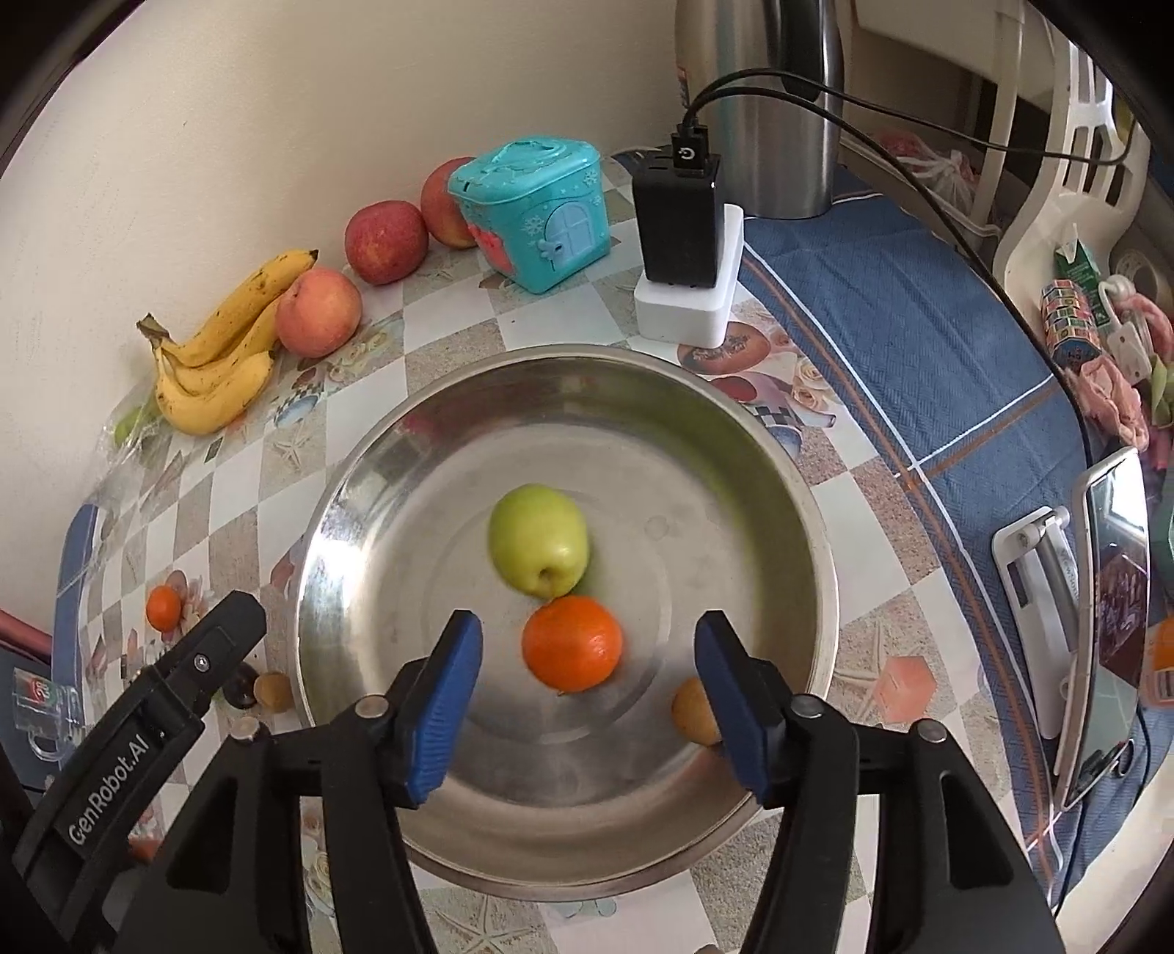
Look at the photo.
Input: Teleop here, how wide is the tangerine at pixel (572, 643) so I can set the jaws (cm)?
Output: 3.6 centimeters
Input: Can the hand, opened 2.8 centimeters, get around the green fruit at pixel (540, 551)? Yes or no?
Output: no
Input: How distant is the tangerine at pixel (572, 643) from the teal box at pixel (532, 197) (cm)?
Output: 22.7 centimeters
